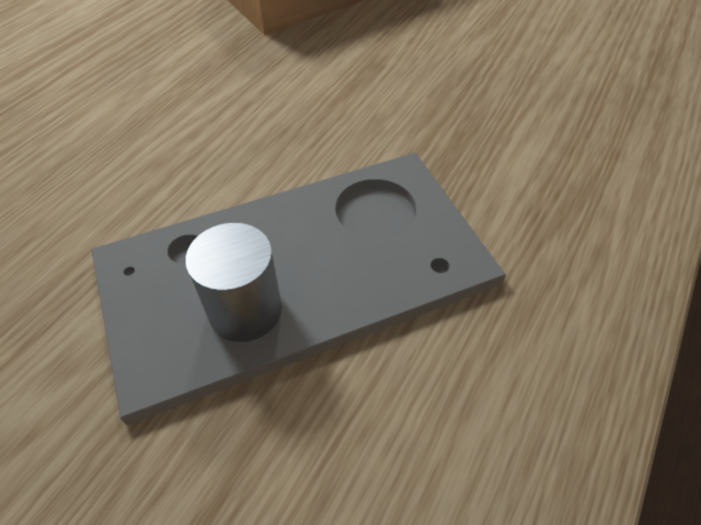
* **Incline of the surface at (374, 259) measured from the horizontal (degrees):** 0 deg
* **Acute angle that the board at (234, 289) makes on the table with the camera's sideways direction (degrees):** 23 deg
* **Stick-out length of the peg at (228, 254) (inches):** 1.7 in
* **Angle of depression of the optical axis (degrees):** 53 deg
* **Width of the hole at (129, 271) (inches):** 0.2 in
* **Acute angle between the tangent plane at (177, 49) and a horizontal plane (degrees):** 0 deg
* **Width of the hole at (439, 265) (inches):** 0.4 in
